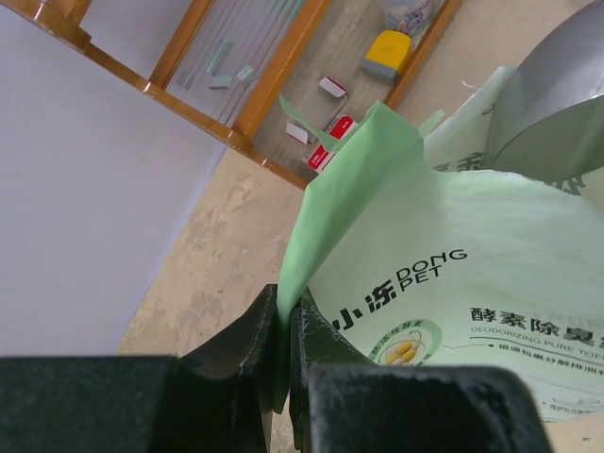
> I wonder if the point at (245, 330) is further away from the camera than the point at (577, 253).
nope
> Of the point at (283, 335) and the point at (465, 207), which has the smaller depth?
the point at (283, 335)
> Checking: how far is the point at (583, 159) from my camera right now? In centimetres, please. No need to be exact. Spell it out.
thirteen centimetres
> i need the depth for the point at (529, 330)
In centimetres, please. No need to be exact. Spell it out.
seventeen centimetres
